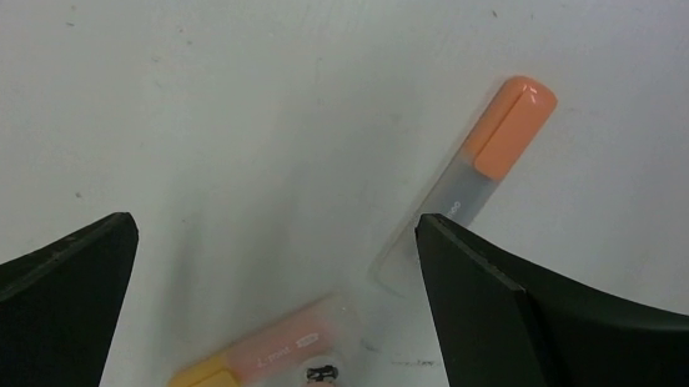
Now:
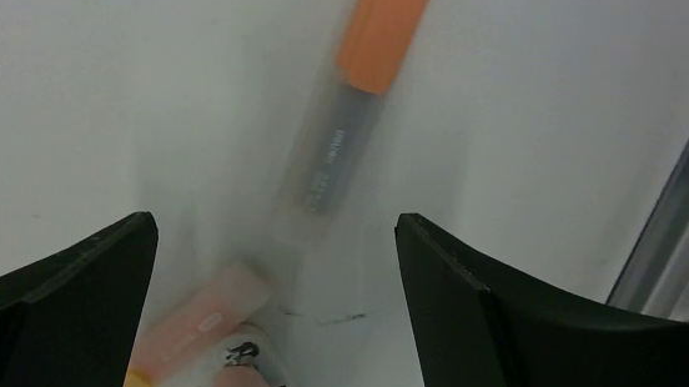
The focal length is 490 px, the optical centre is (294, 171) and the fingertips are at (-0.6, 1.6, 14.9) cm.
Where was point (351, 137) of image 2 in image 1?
[464, 210]
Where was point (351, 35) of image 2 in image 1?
[482, 130]
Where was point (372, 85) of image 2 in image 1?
[490, 171]
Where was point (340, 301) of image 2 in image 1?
[416, 346]
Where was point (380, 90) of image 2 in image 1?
[495, 176]
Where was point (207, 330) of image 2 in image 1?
[303, 346]
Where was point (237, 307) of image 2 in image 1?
[332, 332]
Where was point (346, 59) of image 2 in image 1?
[475, 146]
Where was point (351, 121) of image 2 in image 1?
[467, 197]
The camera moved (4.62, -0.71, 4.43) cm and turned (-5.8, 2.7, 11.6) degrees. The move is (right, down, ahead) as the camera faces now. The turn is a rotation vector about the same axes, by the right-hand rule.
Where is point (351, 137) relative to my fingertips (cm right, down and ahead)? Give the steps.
In image 1: (464, 210)
Lens distortion: small
Without the rotation = (464, 210) rotated by (5.8, -2.7, -11.6) degrees = (438, 128)
Disparity in x = 438 - 351 = 87 px
Pixels from centre = 438 - 294 = 144 px
Depth = (focal length * move right - pixels from centre * move ahead) / disparity = (490 * 4.62 - 144 * 4.43) / 87 = (2263.8 - 637.92) / 87 = 1625.88 / 87 = 18.7 cm
Right of the camera = (x - centre x) * depth / focal length = (351 - 294) * 18.7 / 490 = 2.2 cm
Down from the camera = (y - centre y) * depth / focal length = (137 - 171) * 18.7 / 490 = -1.3 cm
From the fingertips = (right, down, depth) - fingertips = (2.2, -1.3, 18.7) - (-0.6, 1.6, 14.9) = (2.8, -2.9, 3.8) cm
Would closing now pinch that exact spot? no
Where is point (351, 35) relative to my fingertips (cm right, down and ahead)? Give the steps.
In image 1: (482, 130)
Lens distortion: small
Without the rotation = (482, 130) rotated by (5.8, -2.7, -11.6) degrees = (442, 46)
Disparity in x = 442 - 351 = 91 px
Pixels from centre = 442 - 294 = 148 px
Depth = (focal length * move right - pixels from centre * move ahead) / disparity = (490 * 4.62 - 148 * 4.43) / 91 = (2263.8 - 655.64) / 91 = 1608.16 / 91 = 17.7 cm
Right of the camera = (x - centre x) * depth / focal length = (351 - 294) * 17.7 / 490 = 2.1 cm
Down from the camera = (y - centre y) * depth / focal length = (35 - 171) * 17.7 / 490 = -4.9 cm
From the fingertips = (right, down, depth) - fingertips = (2.1, -4.9, 17.7) - (-0.6, 1.6, 14.9) = (2.7, -6.5, 2.8) cm
Would closing now pinch that exact spot? no
